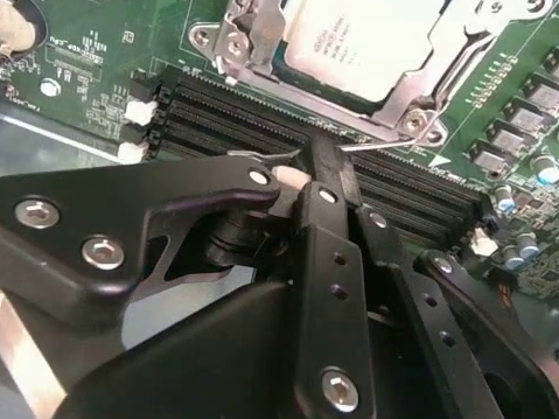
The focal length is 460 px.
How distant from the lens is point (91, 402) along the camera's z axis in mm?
56

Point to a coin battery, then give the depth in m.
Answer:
(9, 20), 0.162 m

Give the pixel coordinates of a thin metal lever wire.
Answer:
(392, 144)

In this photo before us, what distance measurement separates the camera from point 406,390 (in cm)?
7.8

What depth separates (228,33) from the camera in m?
0.156

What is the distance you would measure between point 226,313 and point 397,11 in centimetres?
11.0

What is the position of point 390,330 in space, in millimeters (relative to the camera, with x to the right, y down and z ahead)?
(22, 24, 91)

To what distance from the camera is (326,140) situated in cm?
15.4

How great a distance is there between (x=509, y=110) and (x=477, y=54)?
0.028 meters

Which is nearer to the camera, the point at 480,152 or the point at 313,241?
the point at 313,241

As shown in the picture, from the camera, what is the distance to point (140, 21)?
16.2 centimetres

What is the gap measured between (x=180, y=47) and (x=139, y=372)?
0.134 m

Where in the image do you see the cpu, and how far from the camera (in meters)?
[369, 20], 0.143 meters

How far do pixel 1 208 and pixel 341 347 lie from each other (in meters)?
0.055

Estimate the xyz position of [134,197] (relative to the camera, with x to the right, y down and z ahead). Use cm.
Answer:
(-2.6, -0.2, 8.4)

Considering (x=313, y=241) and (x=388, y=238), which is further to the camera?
(x=388, y=238)

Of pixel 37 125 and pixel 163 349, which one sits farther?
pixel 37 125

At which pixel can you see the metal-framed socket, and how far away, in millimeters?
(238, 27), 154 millimeters

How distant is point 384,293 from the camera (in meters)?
0.101

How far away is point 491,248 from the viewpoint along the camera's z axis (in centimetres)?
19.2

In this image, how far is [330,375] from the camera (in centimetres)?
6.5
